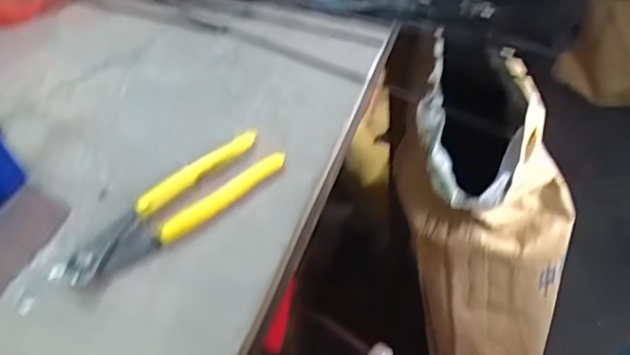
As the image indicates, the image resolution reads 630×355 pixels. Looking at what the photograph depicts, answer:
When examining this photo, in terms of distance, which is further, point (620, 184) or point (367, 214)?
point (620, 184)

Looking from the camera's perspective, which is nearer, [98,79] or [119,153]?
[119,153]

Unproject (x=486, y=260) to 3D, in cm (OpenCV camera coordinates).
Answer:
(20.0, 9.7, 63.3)

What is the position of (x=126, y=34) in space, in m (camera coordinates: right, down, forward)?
(-0.207, -0.157, 0.594)

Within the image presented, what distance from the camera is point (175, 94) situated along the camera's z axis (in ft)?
1.695

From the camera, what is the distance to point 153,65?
1.796ft

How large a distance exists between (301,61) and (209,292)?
0.826 feet

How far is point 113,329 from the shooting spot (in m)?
0.334

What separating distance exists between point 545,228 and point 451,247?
4.40 inches

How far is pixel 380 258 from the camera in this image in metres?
1.110

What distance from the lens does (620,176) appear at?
1437 mm

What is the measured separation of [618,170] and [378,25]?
1186 mm

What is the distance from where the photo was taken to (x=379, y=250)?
1095 mm

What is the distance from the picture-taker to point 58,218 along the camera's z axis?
1.333ft

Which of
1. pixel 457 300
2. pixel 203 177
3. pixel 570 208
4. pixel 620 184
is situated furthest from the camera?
pixel 620 184

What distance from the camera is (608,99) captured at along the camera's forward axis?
1571 mm

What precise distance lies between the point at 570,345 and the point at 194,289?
3.129ft

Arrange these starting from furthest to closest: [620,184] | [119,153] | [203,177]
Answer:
[620,184]
[119,153]
[203,177]

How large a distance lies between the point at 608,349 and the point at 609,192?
498 millimetres

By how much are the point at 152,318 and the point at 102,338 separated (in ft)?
0.104

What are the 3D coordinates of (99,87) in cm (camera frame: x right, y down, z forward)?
(-21.0, -8.7, 52.7)

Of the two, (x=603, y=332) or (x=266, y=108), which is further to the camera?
(x=603, y=332)

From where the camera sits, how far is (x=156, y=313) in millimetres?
337
